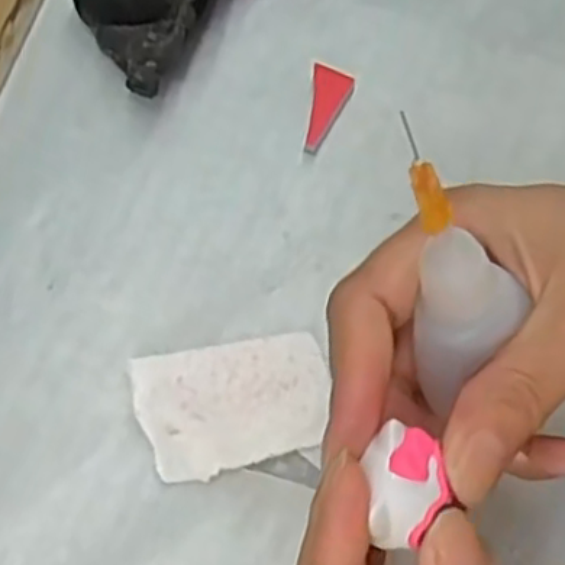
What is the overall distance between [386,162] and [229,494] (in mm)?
131

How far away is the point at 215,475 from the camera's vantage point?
0.282m

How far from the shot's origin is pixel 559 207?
21.4 cm

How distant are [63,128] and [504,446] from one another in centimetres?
22.8

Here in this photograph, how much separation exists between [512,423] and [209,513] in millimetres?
127

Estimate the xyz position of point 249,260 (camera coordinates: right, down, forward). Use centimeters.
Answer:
(-1.1, -0.8, 32.0)

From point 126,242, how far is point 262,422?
0.275 feet

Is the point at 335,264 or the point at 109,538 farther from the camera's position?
the point at 335,264

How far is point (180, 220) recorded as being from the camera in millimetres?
329

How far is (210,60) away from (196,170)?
0.048 meters

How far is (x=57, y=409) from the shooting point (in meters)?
0.304

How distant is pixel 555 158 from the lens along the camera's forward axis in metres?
0.328

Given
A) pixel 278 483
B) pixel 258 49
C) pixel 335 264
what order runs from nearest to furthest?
pixel 278 483
pixel 335 264
pixel 258 49

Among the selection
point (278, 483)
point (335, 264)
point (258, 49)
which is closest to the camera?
point (278, 483)

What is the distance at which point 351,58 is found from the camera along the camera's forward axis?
35.1 centimetres

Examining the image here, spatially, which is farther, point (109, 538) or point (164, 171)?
point (164, 171)

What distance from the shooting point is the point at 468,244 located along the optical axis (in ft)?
0.625

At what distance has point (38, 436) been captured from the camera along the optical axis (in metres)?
0.301

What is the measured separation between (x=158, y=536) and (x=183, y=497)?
14 millimetres

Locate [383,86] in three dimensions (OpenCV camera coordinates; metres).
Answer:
(0.038, -0.073, 0.343)

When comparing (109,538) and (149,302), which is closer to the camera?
(109,538)

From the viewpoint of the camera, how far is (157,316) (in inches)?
12.35

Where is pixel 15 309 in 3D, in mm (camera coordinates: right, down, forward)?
(-93, 10, 321)
